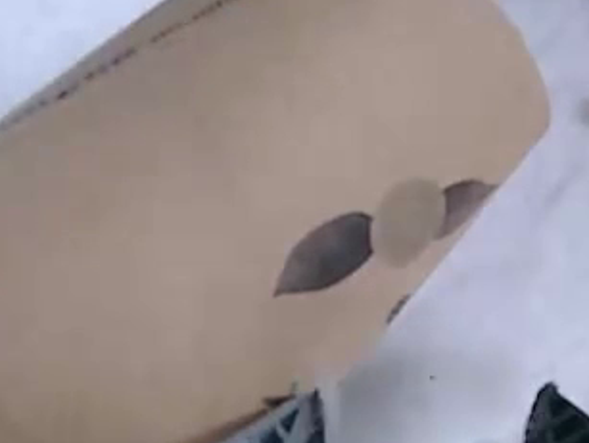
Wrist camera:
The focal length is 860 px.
Input: What's the distance from my viewpoint to the surface at (304,344)?
Output: 0.115 meters, roughly.
Input: Distance, the surface at (382,18) to the surface at (271,177)?
Output: Estimated: 0.025 meters.
Input: dist the surface at (390,33) to the surface at (486,16)?
Output: Just about 0.014 meters.
Input: What distance is there between the surface at (119,405) and the surface at (154,91)?
Output: My estimate is 0.039 meters.
Input: The surface at (486,16) — depth?
Output: The surface at (486,16) sits about 0.113 meters away.
Input: How far does the surface at (271,177) lie from the point of view of this shot?
Output: Depth: 0.108 meters.
Input: Please report the distance between the lens and the surface at (390,33).
Output: Looks like 0.110 meters.
Input: How far away from the viewer does the surface at (119,405) sit?
Output: 0.107 meters or so.
